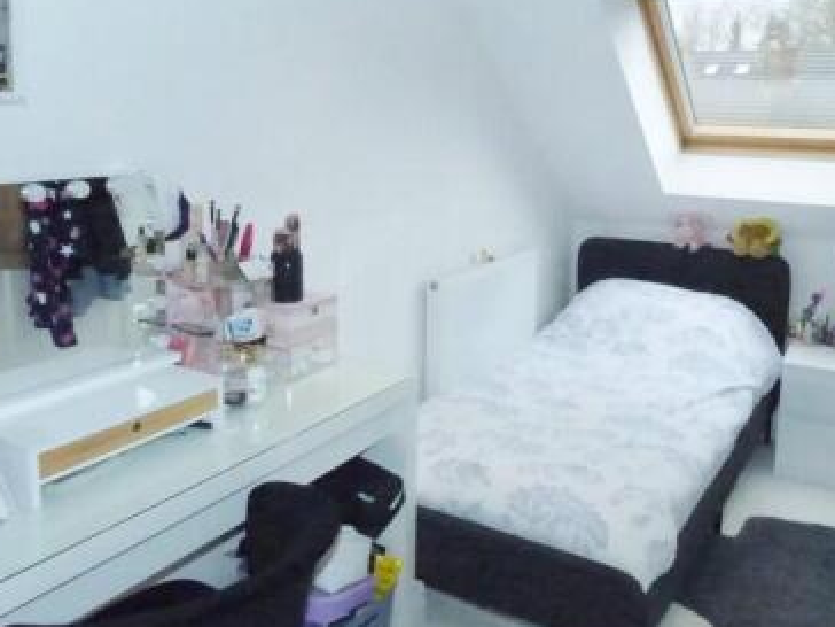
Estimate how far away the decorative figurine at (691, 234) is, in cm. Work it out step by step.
Opposite edges: (672, 230), (716, 230)
Physical span ~ 20.9 cm
Span in pixels = 716 - 672 = 44 px
Focal length ~ 770 px
Distance from the camera = focal length * physical span / span in pixels = 770 * 20.9 / 44 = 365.7 cm
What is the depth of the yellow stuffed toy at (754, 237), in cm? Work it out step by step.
Opposite edges: (727, 237), (781, 237)
Physical span ~ 24.2 cm
Span in pixels = 781 - 727 = 54 px
Distance from the camera = focal length * physical span / span in pixels = 770 * 24.2 / 54 = 345.1 cm
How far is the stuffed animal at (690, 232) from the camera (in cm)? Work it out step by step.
Opposite edges: (671, 231), (714, 231)
Physical span ~ 19.9 cm
Span in pixels = 714 - 671 = 43 px
Distance from the camera = focal length * physical span / span in pixels = 770 * 19.9 / 43 = 356.3 cm
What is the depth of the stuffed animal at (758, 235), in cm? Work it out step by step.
Opposite edges: (728, 238), (782, 238)
Physical span ~ 24.1 cm
Span in pixels = 782 - 728 = 54 px
Distance from the camera = focal length * physical span / span in pixels = 770 * 24.1 / 54 = 343.6 cm
